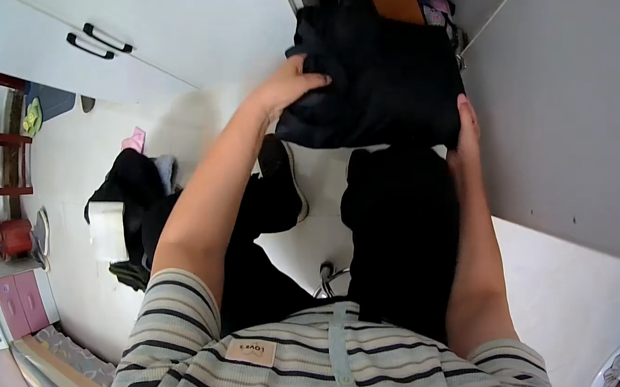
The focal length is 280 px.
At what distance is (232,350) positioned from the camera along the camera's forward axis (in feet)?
0.710

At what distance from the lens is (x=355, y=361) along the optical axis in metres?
0.220

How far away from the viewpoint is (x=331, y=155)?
115.4 centimetres

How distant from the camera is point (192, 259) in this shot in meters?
0.289

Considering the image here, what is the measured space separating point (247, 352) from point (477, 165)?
0.388 metres

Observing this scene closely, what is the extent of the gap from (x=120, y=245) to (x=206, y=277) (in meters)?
0.292

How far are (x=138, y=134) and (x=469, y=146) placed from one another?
98.6cm

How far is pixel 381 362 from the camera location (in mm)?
211

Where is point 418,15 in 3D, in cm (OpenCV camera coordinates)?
(24.7, -40.3, 51.9)

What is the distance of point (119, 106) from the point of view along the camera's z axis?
0.856 meters

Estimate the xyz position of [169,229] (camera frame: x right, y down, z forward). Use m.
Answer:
(-0.162, 0.045, 0.297)

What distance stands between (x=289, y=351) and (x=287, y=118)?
28.6 centimetres

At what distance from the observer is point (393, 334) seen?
0.245m

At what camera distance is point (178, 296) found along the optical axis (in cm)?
23.8

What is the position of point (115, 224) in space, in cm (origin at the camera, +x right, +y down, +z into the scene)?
(-37.1, 7.1, 44.4)

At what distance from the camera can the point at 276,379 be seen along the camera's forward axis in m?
0.198
